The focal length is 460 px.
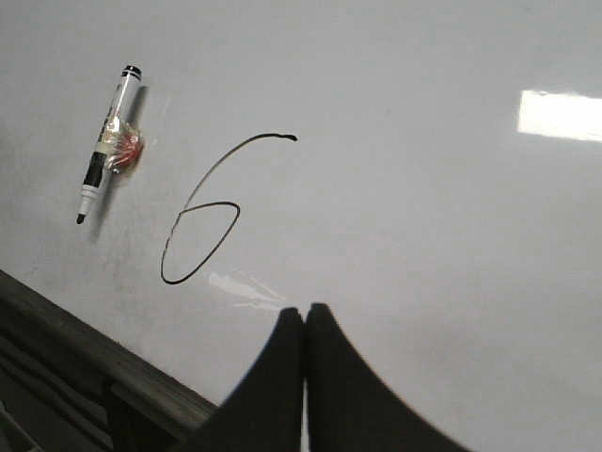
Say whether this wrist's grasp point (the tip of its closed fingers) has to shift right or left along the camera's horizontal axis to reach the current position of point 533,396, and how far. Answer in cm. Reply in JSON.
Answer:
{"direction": "right", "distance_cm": 10.1}

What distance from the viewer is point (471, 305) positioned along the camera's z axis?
230 millimetres

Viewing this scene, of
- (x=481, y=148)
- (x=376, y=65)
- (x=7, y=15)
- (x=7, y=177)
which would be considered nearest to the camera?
(x=481, y=148)

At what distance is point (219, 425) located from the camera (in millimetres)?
67

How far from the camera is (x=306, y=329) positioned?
10.0 centimetres

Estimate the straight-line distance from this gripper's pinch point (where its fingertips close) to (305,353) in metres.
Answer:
0.026

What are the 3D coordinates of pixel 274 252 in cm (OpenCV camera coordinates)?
(-2.0, 2.4, 29.7)

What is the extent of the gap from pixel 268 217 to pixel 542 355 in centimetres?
17.5

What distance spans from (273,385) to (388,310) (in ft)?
0.590

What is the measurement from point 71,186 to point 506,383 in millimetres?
388

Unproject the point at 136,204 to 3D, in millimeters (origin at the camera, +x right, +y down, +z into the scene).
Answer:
(-136, -9, 375)

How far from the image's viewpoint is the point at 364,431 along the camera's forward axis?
0.212 feet

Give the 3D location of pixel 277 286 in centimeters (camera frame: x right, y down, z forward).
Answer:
(-1.7, 4.4, 28.8)

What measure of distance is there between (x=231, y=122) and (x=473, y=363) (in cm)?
23.5

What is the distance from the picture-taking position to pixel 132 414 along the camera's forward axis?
33.0cm

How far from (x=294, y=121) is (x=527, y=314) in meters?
0.190

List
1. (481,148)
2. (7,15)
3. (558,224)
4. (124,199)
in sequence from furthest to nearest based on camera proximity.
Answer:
1. (7,15)
2. (124,199)
3. (481,148)
4. (558,224)

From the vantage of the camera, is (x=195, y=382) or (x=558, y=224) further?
(x=195, y=382)

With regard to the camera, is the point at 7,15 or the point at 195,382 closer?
the point at 195,382

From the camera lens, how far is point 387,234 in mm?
263

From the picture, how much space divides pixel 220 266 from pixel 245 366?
69 mm

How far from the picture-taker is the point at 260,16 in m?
0.377

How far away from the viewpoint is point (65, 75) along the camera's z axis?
1.624ft

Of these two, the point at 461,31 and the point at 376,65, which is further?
the point at 376,65

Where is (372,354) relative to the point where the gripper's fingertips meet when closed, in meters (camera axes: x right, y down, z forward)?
(0.036, 0.042, 0.129)

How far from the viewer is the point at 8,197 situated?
474 mm

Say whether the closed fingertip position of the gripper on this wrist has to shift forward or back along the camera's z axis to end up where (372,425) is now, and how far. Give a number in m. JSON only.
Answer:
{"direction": "back", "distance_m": 0.051}
